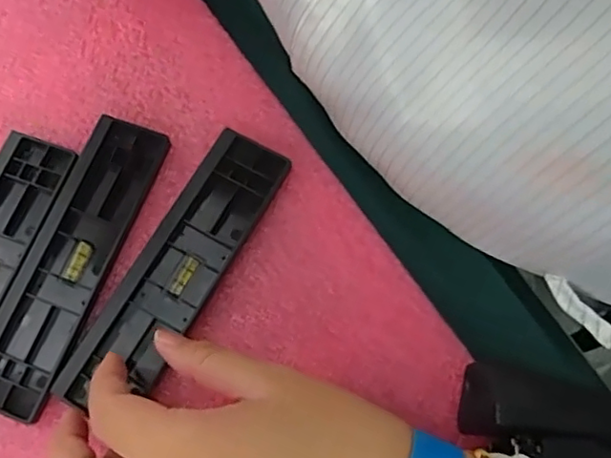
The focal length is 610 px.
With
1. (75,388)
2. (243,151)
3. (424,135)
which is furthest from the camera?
(243,151)

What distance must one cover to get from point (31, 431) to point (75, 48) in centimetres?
21.7

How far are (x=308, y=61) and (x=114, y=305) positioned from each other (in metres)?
0.15

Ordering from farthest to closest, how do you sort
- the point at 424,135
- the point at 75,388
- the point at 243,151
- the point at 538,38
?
the point at 243,151 > the point at 75,388 > the point at 424,135 > the point at 538,38

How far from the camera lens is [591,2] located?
203mm

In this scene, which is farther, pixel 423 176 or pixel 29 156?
pixel 29 156

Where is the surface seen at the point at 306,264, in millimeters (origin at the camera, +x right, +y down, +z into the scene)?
(1, 18, 312)

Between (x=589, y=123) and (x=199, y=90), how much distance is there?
0.21m

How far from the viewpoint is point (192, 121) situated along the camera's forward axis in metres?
0.34

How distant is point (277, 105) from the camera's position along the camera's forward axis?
13.39 inches

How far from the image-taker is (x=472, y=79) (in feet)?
0.78

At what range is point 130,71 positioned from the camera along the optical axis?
1.154ft

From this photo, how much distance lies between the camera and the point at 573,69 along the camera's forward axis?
0.21m

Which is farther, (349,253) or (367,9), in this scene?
(349,253)

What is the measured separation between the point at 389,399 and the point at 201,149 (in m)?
0.16

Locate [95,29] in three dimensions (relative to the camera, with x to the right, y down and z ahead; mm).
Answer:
(-125, -120, 361)

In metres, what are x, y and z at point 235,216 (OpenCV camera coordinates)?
(-0.036, -0.007, 0.313)

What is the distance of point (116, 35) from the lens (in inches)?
14.12

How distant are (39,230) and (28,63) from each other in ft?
0.36

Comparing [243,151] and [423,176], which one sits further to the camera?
[243,151]

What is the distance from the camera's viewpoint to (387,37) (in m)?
0.26

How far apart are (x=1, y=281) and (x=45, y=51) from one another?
0.465ft

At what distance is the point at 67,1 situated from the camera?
0.37 m
